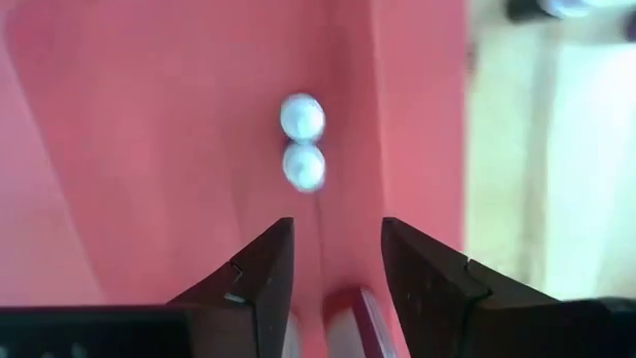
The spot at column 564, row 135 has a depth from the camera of 18.7 cm.
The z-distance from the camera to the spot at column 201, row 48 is 15.5 cm.
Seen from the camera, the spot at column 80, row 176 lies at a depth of 16.7 cm.
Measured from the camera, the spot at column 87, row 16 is 14.7 cm away.
